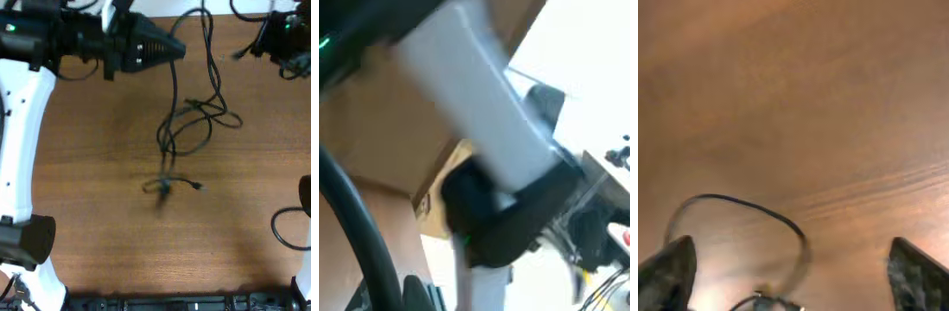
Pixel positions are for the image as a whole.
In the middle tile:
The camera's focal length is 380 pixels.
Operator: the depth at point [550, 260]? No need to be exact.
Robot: 302 cm
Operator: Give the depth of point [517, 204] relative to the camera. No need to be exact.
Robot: 35 cm
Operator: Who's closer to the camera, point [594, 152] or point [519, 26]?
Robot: point [519, 26]
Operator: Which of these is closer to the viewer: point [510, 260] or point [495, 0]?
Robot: point [510, 260]
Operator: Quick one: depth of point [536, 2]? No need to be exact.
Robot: 85 cm
